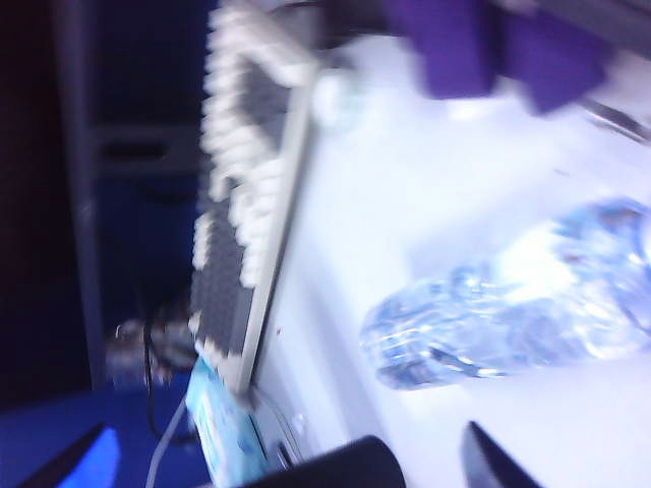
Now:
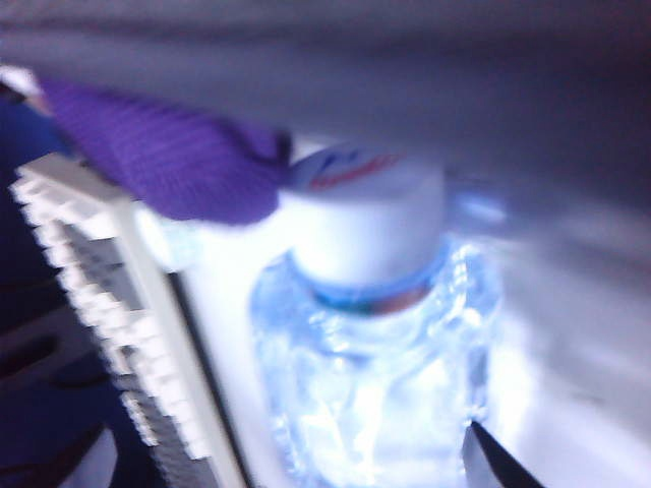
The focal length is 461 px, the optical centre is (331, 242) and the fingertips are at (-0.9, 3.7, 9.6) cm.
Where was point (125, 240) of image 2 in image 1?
[302, 94]
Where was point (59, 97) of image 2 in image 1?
out of view
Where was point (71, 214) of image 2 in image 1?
[266, 55]
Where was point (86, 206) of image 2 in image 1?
[285, 55]
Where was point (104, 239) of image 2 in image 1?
[284, 87]
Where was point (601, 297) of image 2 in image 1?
out of view
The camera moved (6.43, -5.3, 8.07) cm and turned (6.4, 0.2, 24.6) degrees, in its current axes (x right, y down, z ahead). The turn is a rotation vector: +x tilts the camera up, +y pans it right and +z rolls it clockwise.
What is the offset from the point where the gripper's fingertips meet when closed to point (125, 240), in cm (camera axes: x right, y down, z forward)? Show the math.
Match in image 1: (302, 94)
Lens distortion: small
With the camera's turn undone = (302, 94) rotated by (-6.4, -0.2, -24.6) degrees = (254, 172)
Disparity in x = 254 - 125 = 129 px
Pixels from centre = 254 - 331 = -77 px
Depth = (focal length * move right - pixels from centre * move ahead) / disparity = (461 * 6.43 - (-77) * 8.07) / 129 = (2964.23 - (-621.39)) / 129 = 3585.62 / 129 = 27.8 cm
Right of the camera = (x - centre x) * depth / focal length = (125 - 331) * 27.8 / 461 = -12.4 cm
Down from the camera = (y - centre y) * depth / focal length = (240 - 242) * 27.8 / 461 = -0.1 cm
Offset = (right, down, depth) - fingertips = (-12.4, -0.1, 27.8) - (-0.9, 3.7, 9.6) = (-11.5, -3.8, 18.2) cm
Between the fingers? no
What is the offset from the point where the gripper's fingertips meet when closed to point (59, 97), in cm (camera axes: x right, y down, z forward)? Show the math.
Match in image 1: out of view, so can't triangulate
Depth ~ 12.3 cm
Right of the camera = (x - centre x) * depth / focal length = (59 - 331) * 12.3 / 461 = -7.3 cm
Down from the camera = (y - centre y) * depth / focal length = (97 - 242) * 12.3 / 461 = -3.9 cm
Offset = (right, down, depth) - fingertips = (-7.3, -3.9, 12.3) - (-0.9, 3.7, 9.6) = (-6.4, -7.6, 2.7) cm
Between the fingers? no
